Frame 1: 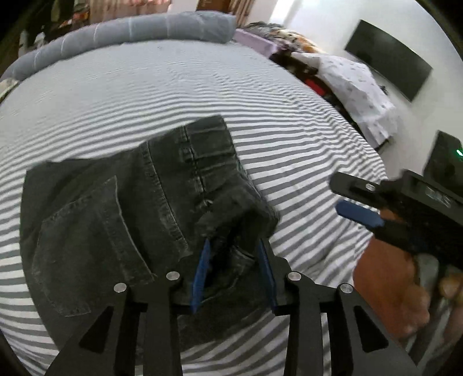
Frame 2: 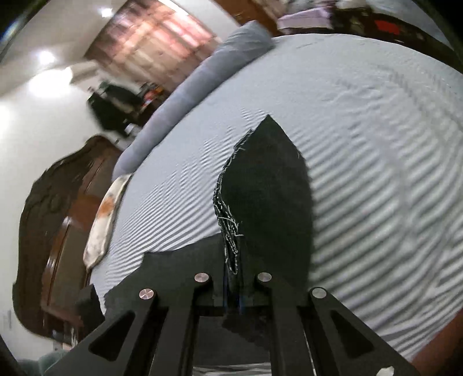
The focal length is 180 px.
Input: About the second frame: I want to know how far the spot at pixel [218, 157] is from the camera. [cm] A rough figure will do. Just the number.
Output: 44
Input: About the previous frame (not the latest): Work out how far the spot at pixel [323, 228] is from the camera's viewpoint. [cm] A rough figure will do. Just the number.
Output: 25
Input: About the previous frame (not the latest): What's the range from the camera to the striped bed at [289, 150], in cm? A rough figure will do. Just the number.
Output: 33
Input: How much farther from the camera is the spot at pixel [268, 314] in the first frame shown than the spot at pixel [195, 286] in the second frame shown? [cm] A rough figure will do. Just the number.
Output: 9
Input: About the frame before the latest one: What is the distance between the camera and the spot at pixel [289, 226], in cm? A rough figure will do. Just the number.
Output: 24
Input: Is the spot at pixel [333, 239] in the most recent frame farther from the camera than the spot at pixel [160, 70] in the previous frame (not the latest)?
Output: No
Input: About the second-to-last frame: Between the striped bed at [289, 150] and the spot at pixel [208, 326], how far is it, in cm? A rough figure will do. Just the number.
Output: 32
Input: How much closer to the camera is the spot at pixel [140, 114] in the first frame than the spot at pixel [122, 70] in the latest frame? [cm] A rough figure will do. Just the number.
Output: 210
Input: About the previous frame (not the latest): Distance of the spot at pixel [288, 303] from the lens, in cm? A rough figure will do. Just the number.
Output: 6
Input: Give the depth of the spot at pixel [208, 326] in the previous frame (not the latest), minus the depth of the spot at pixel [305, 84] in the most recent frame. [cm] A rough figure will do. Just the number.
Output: -23
